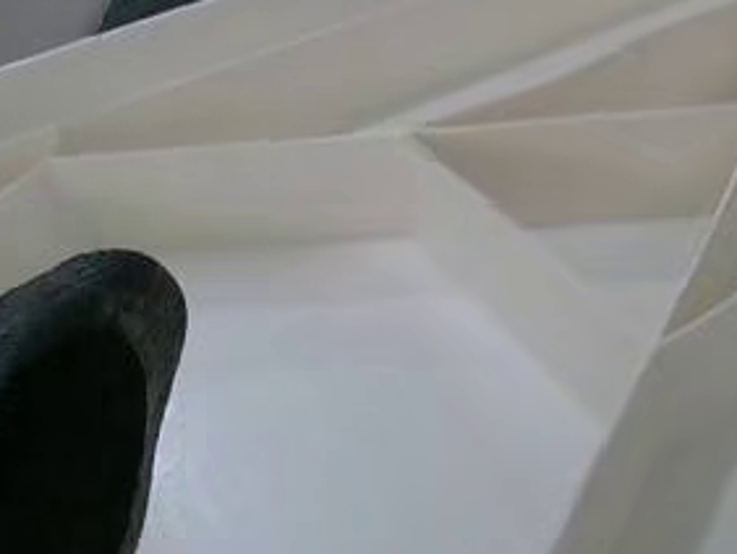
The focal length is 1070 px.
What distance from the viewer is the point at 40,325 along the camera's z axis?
8.0 centimetres

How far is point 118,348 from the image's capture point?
8.9 cm

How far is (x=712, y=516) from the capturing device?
0.19 metres

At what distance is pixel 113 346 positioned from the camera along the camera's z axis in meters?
0.09
